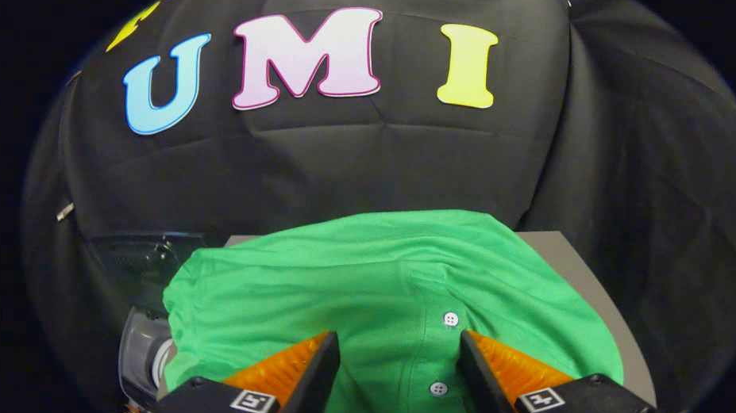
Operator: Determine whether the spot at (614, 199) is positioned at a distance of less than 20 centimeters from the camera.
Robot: No.
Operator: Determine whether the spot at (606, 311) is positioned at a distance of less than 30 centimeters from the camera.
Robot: Yes.
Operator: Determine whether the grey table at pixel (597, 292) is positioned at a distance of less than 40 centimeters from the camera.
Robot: Yes.
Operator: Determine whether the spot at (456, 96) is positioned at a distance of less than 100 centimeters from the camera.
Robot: Yes.
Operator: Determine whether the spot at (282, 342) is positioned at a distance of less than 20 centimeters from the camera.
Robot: Yes.
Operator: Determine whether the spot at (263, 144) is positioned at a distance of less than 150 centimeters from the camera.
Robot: Yes.
